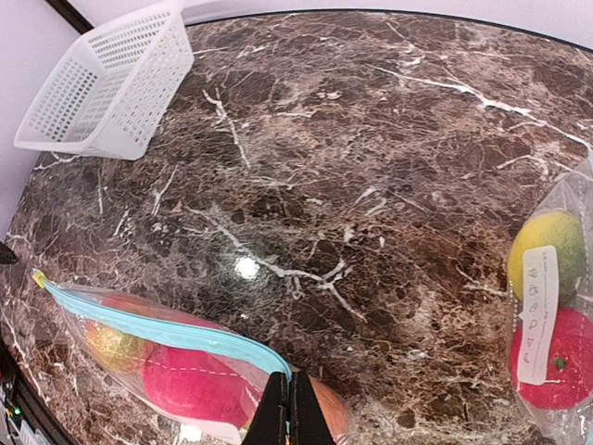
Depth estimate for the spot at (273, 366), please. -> 0.098m, roughly.
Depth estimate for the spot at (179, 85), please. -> 0.428m, roughly.
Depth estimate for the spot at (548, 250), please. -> 0.154m, roughly.
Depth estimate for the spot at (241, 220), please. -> 0.321m, roughly.
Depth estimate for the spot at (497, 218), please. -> 0.239m, roughly.
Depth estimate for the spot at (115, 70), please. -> 0.528m, roughly.
